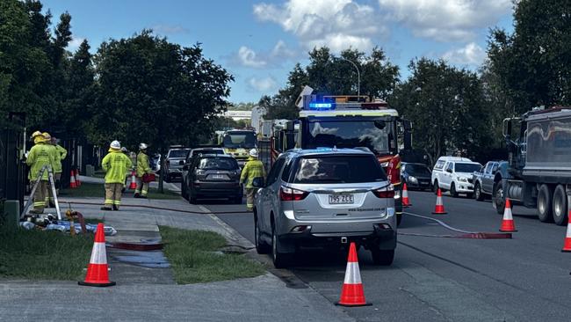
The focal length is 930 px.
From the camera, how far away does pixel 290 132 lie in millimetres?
22219

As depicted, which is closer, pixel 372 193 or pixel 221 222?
pixel 372 193

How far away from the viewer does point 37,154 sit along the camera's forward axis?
69.7 ft

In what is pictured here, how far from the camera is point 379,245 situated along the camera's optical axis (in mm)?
14148

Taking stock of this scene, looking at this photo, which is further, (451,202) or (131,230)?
(451,202)

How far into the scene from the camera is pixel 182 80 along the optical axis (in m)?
36.3

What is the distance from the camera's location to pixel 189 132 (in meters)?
37.0

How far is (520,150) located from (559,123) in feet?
9.74

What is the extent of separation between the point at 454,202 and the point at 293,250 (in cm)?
2324

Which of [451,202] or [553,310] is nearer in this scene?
[553,310]

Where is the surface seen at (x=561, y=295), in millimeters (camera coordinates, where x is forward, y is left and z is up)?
(11672, -3453, -1675)

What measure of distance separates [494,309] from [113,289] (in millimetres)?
4568

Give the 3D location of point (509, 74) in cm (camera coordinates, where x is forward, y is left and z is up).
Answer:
(4678, -1124, 434)

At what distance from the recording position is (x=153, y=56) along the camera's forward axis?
36.2 meters

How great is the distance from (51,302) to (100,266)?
4.71 feet

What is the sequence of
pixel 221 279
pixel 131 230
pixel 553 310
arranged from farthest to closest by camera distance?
pixel 131 230, pixel 221 279, pixel 553 310

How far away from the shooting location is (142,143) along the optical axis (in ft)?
112

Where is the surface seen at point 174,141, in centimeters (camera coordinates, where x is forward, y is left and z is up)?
(3716, 442, 79)

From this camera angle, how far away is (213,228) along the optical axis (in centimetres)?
2205

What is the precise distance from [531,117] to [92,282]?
730 inches

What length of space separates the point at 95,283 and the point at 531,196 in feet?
59.6

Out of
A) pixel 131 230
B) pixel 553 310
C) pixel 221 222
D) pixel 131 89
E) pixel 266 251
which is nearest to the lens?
pixel 553 310

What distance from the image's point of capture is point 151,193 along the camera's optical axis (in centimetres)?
3622
